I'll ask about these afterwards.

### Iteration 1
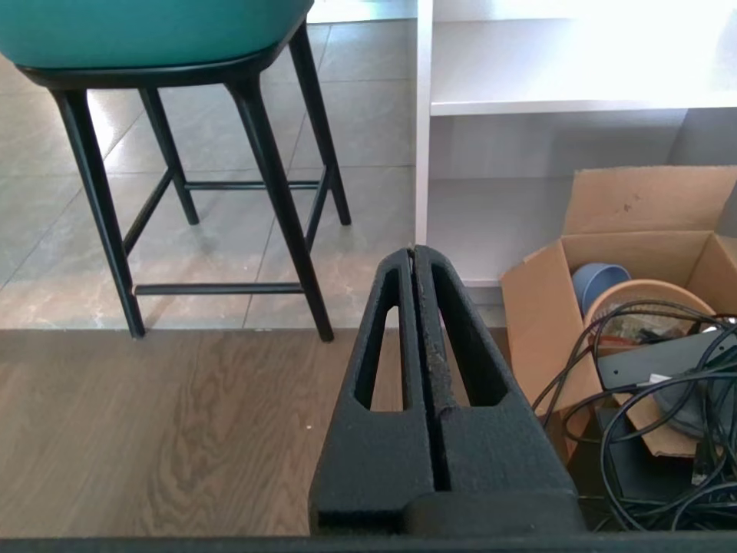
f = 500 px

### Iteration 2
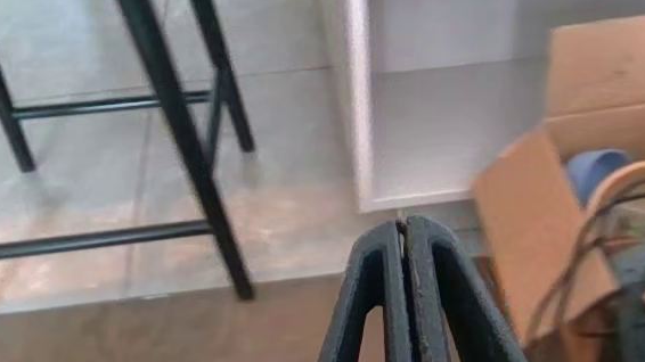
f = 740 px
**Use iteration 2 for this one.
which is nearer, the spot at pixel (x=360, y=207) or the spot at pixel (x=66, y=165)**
The spot at pixel (x=360, y=207).


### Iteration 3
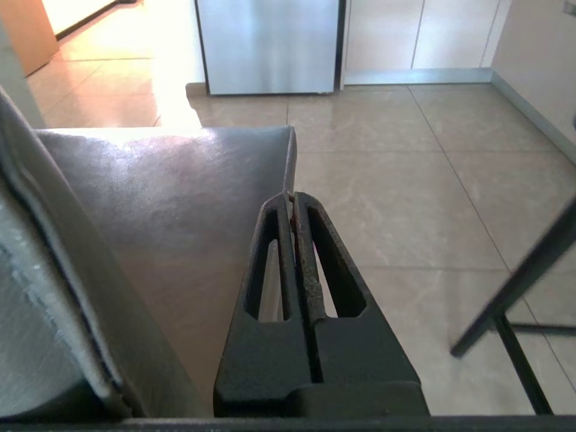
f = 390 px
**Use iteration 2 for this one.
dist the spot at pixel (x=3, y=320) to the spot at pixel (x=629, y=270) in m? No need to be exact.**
~0.86 metres.

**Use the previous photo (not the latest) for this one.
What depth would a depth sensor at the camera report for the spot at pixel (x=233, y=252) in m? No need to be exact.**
~1.02 metres.

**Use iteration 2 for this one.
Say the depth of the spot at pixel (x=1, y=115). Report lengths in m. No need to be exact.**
~1.26 metres.

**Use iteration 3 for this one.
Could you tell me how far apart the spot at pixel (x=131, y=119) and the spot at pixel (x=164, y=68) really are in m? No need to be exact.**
~0.68 metres.

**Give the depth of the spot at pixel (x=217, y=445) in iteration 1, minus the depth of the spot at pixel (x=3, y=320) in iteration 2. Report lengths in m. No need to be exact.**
-0.22 metres.

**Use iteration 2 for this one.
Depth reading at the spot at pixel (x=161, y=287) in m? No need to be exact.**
~1.10 metres.

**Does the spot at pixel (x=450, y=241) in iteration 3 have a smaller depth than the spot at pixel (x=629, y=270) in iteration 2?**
No.

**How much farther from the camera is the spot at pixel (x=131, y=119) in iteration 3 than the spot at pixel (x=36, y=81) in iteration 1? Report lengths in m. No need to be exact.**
1.11 metres.

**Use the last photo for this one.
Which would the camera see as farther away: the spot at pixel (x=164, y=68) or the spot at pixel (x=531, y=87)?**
The spot at pixel (x=164, y=68).

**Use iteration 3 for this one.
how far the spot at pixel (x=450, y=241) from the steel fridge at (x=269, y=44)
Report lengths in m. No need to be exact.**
~1.20 metres.

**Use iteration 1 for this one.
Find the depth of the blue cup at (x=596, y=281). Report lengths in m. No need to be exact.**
~0.81 metres.

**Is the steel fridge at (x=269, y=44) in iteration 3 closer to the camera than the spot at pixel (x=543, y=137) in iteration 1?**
No.

